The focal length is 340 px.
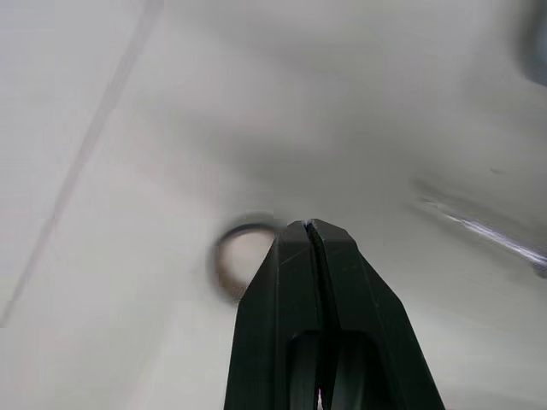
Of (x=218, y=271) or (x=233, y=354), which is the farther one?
(x=218, y=271)

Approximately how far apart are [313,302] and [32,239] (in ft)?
0.660

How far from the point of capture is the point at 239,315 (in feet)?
0.206

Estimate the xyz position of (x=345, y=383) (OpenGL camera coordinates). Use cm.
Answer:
(1.3, -3.3, -6.2)

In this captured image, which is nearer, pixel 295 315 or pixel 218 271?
pixel 295 315

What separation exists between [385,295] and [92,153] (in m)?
0.184

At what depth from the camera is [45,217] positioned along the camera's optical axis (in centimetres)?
19.6

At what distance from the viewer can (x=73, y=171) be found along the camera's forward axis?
194mm

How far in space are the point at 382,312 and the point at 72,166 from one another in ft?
0.637

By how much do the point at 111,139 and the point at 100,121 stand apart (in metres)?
0.013

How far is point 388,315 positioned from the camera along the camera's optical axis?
62mm

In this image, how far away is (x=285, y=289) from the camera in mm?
64

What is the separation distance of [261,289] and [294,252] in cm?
1.1

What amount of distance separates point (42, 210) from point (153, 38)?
0.119 meters

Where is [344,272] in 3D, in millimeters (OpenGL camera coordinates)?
(14, -14, -68)

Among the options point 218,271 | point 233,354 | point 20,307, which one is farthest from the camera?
point 20,307

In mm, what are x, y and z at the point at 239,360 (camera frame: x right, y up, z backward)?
(-6, -26, -56)

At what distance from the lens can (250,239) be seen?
170 mm

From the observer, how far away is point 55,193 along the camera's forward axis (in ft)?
0.640

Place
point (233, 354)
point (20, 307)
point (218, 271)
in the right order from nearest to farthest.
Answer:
1. point (233, 354)
2. point (218, 271)
3. point (20, 307)

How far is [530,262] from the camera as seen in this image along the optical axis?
0.493 ft

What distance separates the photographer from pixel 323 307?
0.066m
